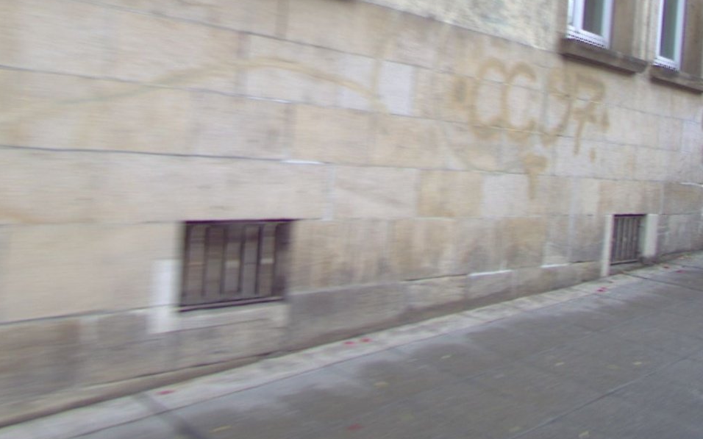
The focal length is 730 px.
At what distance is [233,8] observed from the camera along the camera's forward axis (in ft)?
11.5

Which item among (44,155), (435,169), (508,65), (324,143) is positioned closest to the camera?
(44,155)

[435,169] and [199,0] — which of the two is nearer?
[199,0]

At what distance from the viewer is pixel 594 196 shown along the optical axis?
6.53 metres

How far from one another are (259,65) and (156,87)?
626 millimetres

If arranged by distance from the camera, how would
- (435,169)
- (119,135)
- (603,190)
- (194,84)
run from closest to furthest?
(119,135) → (194,84) → (435,169) → (603,190)

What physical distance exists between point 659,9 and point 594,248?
232 cm

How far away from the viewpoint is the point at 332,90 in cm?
408

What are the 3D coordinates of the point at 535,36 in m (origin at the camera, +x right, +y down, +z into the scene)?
(1.37, -1.33, 5.57)

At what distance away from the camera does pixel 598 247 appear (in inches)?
262

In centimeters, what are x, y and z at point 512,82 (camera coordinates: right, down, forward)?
(115, -96, 540)

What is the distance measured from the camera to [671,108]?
24.5ft

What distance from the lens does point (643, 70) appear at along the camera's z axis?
698 centimetres

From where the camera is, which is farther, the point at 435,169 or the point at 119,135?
the point at 435,169

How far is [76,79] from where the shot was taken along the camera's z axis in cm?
295

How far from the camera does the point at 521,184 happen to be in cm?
564

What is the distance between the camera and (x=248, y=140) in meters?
3.68

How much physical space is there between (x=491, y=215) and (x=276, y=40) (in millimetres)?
2306

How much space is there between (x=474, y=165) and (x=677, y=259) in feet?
12.1

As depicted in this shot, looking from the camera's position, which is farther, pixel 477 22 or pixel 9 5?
pixel 477 22

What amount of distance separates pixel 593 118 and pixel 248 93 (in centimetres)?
371

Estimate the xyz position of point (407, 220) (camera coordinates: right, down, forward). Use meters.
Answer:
(0.34, 0.00, 4.71)

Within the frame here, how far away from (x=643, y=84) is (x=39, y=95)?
5787 millimetres
